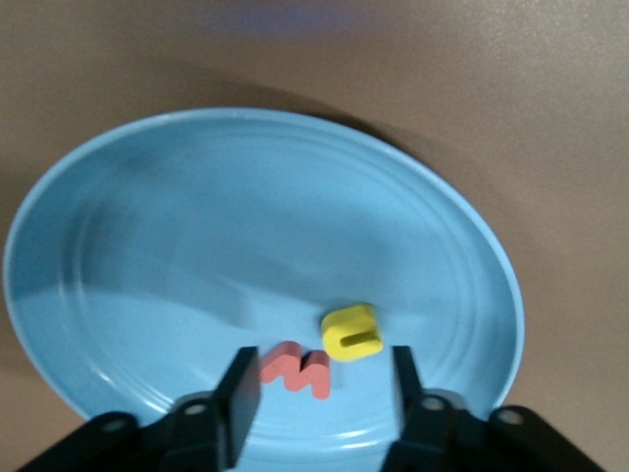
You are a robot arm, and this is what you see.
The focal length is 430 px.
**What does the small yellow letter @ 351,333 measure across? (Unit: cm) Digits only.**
2.3

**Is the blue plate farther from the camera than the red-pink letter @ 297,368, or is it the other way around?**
red-pink letter

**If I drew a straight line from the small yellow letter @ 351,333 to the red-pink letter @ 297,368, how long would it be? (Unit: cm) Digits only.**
3.7

